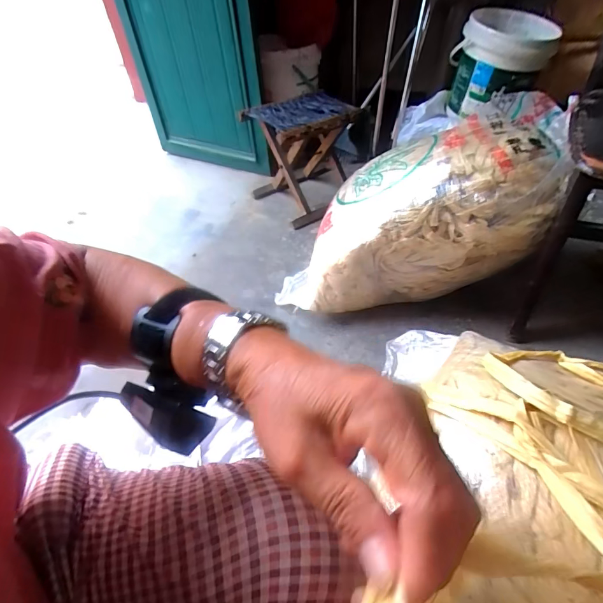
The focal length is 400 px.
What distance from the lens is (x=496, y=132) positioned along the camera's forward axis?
79.5cm

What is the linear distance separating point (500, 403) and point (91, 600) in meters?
0.480

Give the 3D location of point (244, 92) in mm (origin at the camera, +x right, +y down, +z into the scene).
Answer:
(-176, -648, 1267)

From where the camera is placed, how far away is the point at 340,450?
0.513 ft

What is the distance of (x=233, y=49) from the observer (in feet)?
3.716

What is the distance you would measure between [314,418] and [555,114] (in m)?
1.004

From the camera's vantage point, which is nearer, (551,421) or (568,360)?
(551,421)

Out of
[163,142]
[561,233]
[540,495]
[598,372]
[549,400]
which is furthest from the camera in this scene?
[163,142]

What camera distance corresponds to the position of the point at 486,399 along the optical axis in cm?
52.6

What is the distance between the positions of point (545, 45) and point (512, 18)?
0.316 metres

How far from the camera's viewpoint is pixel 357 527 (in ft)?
0.470

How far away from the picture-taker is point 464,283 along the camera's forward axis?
2.768 feet

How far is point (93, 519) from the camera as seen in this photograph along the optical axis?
0.278 meters

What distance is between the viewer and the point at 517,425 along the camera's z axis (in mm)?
465

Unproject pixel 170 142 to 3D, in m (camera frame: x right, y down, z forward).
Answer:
(-0.532, -0.648, 1.666)

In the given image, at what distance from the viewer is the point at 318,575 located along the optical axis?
0.682ft

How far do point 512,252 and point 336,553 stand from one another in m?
0.710

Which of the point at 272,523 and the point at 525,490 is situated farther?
the point at 525,490

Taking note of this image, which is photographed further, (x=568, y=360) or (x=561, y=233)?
(x=561, y=233)

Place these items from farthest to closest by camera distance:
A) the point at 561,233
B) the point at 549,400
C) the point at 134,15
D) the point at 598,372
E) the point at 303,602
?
1. the point at 134,15
2. the point at 561,233
3. the point at 598,372
4. the point at 549,400
5. the point at 303,602

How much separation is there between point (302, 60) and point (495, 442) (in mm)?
1397

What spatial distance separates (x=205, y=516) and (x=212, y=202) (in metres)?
1.325

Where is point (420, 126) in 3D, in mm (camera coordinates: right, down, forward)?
(417, -608, 1395)
